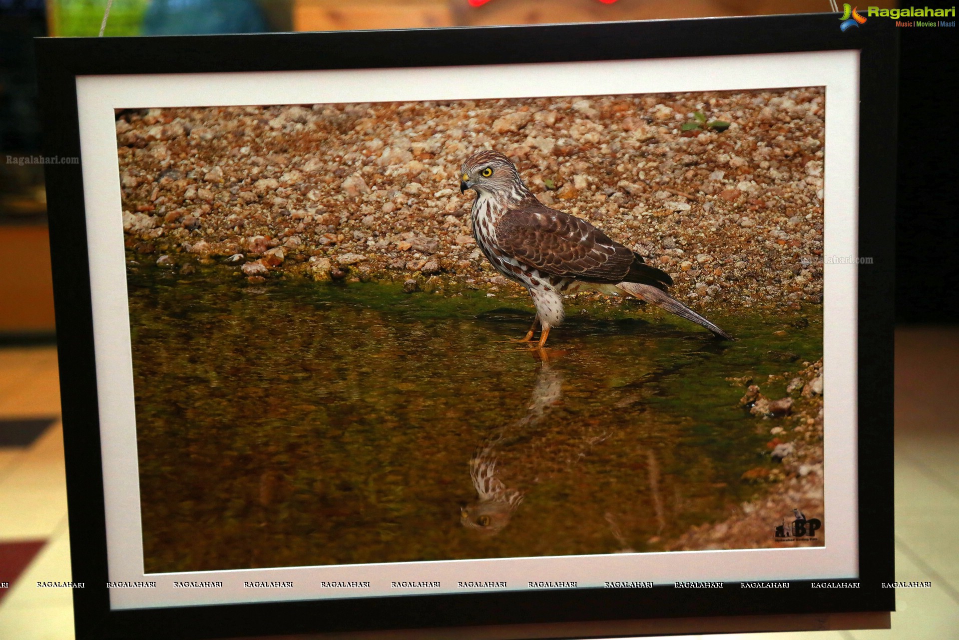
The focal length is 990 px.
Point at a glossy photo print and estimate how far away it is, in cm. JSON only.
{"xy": [475, 326], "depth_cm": 71.5}
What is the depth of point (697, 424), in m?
0.711
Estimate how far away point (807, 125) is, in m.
0.702
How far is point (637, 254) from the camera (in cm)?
71.0
